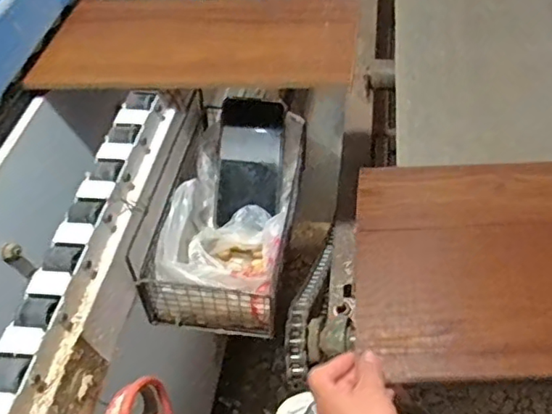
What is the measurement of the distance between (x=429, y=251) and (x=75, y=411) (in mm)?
363

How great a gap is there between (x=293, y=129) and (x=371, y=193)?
0.407 feet

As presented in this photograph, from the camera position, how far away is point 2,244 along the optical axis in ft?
2.002

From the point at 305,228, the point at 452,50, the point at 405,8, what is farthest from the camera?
the point at 305,228

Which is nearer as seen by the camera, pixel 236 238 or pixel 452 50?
pixel 236 238

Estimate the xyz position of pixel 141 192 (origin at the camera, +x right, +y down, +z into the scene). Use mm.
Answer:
(-127, -15, 580)

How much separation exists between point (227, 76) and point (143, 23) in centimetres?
16.9

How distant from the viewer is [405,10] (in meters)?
1.054

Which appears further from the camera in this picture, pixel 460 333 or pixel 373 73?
pixel 373 73

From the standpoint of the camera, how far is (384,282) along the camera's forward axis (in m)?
0.565

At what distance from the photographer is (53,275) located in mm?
486

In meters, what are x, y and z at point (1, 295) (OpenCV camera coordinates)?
(-0.263, 0.088, 0.600)

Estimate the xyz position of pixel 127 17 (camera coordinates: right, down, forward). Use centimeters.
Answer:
(-17.5, -23.4, 72.4)

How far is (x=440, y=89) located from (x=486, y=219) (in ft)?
1.226

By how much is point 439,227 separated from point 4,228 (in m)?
0.457

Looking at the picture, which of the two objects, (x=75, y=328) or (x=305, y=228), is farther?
(x=305, y=228)

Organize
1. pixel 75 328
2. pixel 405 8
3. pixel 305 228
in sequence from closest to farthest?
pixel 75 328
pixel 405 8
pixel 305 228

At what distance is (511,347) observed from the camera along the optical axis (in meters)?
0.494

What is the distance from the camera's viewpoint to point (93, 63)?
2.142 feet

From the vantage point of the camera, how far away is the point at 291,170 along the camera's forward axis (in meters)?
0.682

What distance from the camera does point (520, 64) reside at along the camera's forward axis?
91.0 centimetres

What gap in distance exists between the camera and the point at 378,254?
594 millimetres

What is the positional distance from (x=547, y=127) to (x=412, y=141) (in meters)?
0.224
